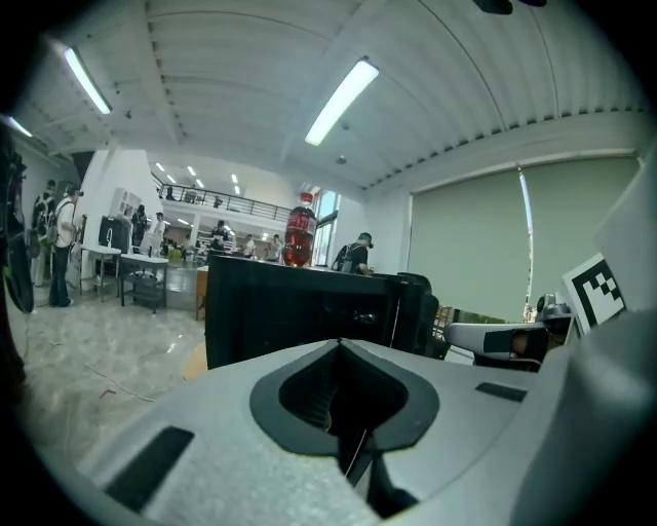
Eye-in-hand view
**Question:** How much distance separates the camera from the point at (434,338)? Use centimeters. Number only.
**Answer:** 105.1

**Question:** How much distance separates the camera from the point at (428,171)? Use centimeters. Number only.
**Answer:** 196.6

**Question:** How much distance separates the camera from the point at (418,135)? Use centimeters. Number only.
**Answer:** 153.7

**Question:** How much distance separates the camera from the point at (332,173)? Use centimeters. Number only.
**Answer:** 285.5

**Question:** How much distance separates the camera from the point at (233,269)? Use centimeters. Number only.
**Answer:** 19.3

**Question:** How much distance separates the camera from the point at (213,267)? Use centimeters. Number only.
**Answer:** 18.0

